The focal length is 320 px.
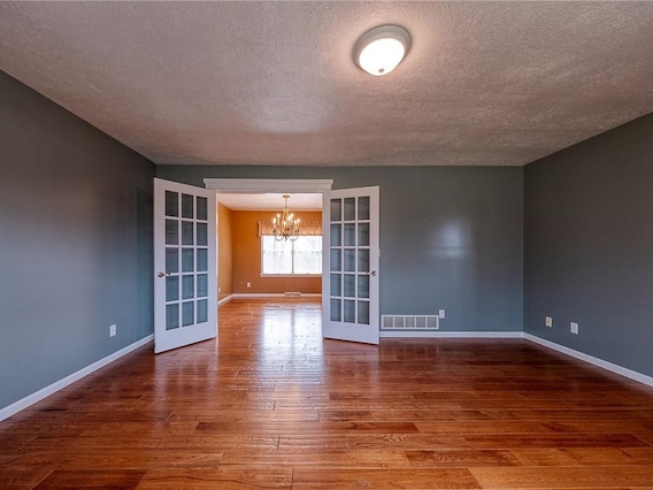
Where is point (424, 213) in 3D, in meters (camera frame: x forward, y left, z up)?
(4.54, -1.38, 0.45)

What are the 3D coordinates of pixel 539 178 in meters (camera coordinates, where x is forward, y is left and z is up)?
(4.26, -2.78, 0.87)

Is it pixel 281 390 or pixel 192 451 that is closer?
pixel 192 451

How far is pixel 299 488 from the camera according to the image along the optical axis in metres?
1.60

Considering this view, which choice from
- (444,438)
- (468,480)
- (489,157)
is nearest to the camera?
(468,480)

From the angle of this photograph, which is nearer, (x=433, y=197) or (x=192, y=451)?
(x=192, y=451)

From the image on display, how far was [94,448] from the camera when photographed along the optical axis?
189 centimetres

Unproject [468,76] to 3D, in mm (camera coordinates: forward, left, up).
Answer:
(2213, -969, 1153)

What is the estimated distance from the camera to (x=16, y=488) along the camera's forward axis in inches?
61.2

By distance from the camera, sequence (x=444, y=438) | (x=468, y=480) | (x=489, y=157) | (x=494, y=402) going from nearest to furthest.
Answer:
1. (x=468, y=480)
2. (x=444, y=438)
3. (x=494, y=402)
4. (x=489, y=157)

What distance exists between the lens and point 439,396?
2630mm

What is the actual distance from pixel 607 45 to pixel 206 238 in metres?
4.16

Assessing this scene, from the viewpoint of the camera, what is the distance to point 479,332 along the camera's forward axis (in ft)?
14.8

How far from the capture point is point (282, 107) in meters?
2.63

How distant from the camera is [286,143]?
11.4ft

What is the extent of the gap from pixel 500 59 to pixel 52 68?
115 inches

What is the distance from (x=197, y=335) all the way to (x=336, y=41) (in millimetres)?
3678

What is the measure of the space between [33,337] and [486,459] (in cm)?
324

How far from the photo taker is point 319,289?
8.66m

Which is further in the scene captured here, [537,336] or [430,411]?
[537,336]

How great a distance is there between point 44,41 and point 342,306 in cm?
375

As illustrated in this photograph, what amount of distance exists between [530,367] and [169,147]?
4.58m

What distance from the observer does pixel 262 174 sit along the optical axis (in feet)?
14.3
